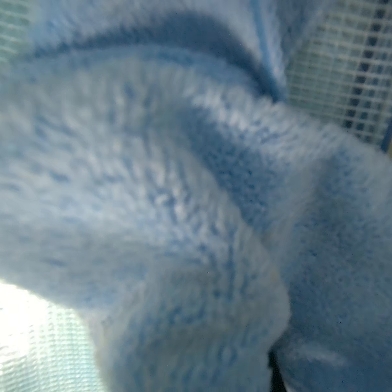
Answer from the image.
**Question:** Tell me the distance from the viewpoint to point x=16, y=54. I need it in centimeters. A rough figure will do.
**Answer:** 8 cm

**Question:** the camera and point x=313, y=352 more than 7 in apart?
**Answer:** nope

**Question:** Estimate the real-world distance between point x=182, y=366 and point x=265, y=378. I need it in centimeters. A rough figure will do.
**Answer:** 3 cm

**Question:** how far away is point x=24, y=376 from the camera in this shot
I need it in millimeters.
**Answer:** 124 mm

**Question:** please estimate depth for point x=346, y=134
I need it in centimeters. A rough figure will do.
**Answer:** 7 cm

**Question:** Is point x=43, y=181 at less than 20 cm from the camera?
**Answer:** yep

